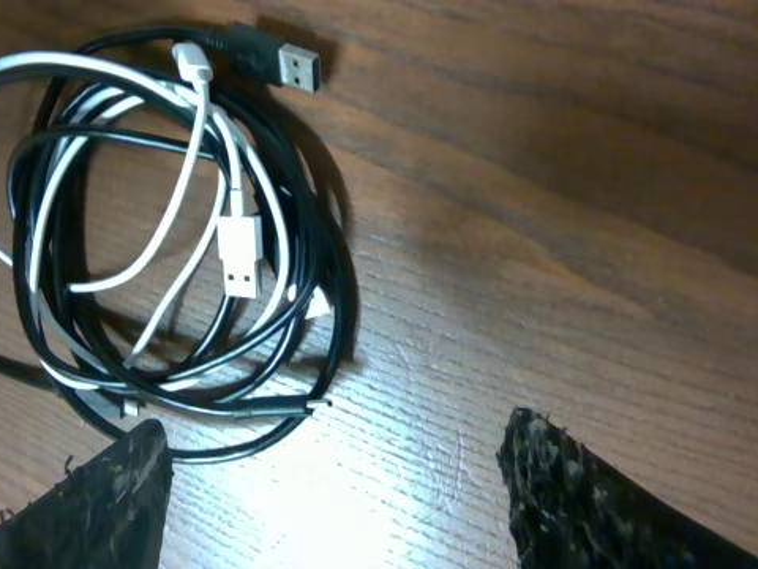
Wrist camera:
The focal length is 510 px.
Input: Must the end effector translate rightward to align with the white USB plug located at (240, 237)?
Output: No
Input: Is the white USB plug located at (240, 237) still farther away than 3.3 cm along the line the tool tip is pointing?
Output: Yes
